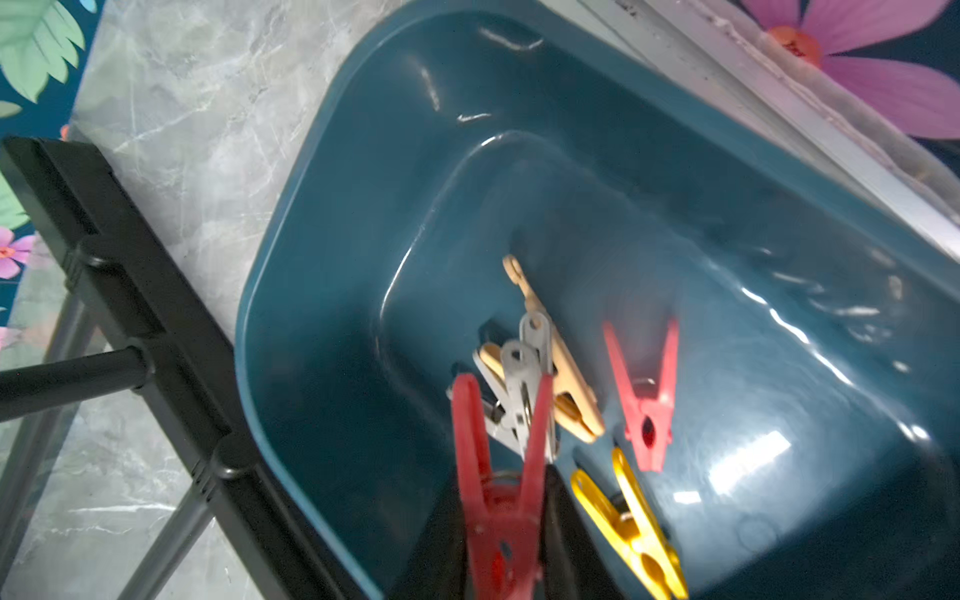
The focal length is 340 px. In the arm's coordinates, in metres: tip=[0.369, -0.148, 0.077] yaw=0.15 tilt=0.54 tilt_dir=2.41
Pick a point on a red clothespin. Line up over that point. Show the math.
Red clothespin: pixel (651, 434)
Going straight down, the gripper lands at: (544, 407)
Offset right in the image: about 0.043 m
Offset up in the image: about -0.002 m
Image right, in the arm's axes = (cos(yaw), sin(yaw)) = (cos(0.15), sin(0.15)) = (0.989, 0.149)
Image up, in the arm's axes = (-sin(yaw), cos(yaw)) = (-0.149, 0.989)
Move = offset right * image right + offset up * image up = 0.043 * (0.989, 0.149) + (-0.002) * (-0.149, 0.989) = (0.043, 0.004) m
New position = tip + move = (0.369, -0.148) + (0.043, 0.004) = (0.412, -0.144) m
Length of the move = sqrt(0.043^2 + 0.004^2) = 0.043 m
Already lined up (within 0.02 m)? 0.043 >= 0.02, so no
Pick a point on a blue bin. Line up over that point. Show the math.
Blue bin: pixel (495, 138)
Going straight down, the gripper lands at: (544, 407)
Offset right in the image: about -0.021 m
Offset up in the image: about 0.108 m
Image right, in the arm's axes = (cos(yaw), sin(yaw)) = (cos(0.15), sin(0.15)) = (0.989, 0.149)
Image up, in the arm's axes = (-sin(yaw), cos(yaw)) = (-0.149, 0.989)
Move = offset right * image right + offset up * image up = -0.021 * (0.989, 0.149) + 0.108 * (-0.149, 0.989) = (-0.037, 0.104) m
New position = tip + move = (0.369, -0.148) + (-0.037, 0.104) = (0.332, -0.044) m
Length of the move = sqrt((-0.037)^2 + 0.104^2) = 0.110 m
Already lined up (within 0.02 m)? 0.110 >= 0.02, so no
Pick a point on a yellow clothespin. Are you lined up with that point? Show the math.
Yellow clothespin: pixel (631, 532)
Going straight down, the gripper lands at: (544, 407)
Offset right in the image: about 0.036 m
Offset up in the image: about -0.040 m
Image right, in the arm's axes = (cos(yaw), sin(yaw)) = (cos(0.15), sin(0.15)) = (0.989, 0.149)
Image up, in the arm's axes = (-sin(yaw), cos(yaw)) = (-0.149, 0.989)
Move = offset right * image right + offset up * image up = 0.036 * (0.989, 0.149) + (-0.040) * (-0.149, 0.989) = (0.042, -0.034) m
New position = tip + move = (0.369, -0.148) + (0.042, -0.034) = (0.411, -0.182) m
Length of the move = sqrt(0.042^2 + (-0.034)^2) = 0.054 m
Lined up (within 0.02 m)? 0.054 >= 0.02, so no
